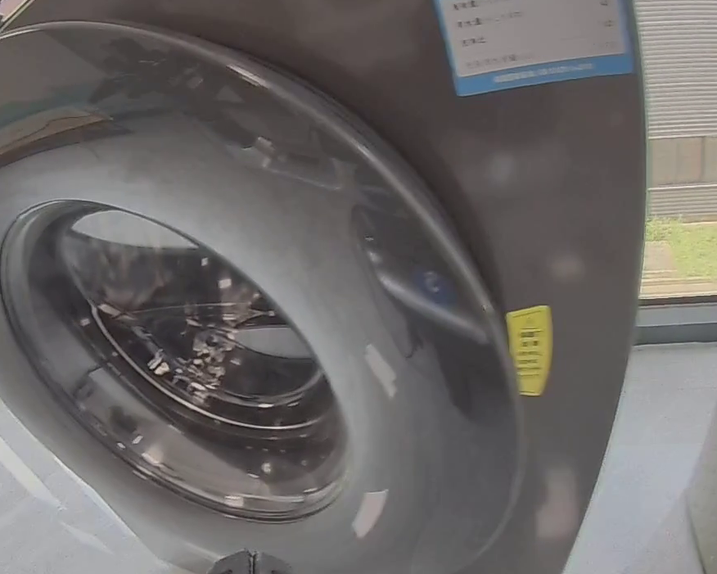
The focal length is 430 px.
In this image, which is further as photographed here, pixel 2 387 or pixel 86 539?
pixel 86 539

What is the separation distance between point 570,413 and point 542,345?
49 millimetres

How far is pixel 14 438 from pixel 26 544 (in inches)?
19.20

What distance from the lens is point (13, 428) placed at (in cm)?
99.9

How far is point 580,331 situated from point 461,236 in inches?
2.86

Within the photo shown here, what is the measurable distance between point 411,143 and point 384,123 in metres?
0.013

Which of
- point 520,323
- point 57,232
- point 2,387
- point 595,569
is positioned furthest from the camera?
point 595,569

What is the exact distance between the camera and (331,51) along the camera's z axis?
15.3cm

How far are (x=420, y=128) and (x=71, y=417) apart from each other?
0.392 meters

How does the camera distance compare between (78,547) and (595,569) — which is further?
(78,547)

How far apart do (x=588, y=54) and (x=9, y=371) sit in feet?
1.517

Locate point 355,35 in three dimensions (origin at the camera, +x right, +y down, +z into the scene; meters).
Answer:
(0.003, -0.092, 0.149)

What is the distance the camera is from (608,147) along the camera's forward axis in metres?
0.153

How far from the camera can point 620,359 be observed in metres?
0.197

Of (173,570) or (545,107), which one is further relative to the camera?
(173,570)

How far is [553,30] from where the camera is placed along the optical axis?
136 mm

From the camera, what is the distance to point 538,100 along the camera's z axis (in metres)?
0.150

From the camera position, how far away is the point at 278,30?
0.151 m

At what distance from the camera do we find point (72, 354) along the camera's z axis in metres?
0.331

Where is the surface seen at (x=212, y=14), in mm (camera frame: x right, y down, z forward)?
(-52, -111, 149)

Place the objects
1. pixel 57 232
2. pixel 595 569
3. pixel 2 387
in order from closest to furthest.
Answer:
1. pixel 57 232
2. pixel 2 387
3. pixel 595 569

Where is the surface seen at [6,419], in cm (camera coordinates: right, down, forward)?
(-115.9, 43.6, 105.6)

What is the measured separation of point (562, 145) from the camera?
15.6cm
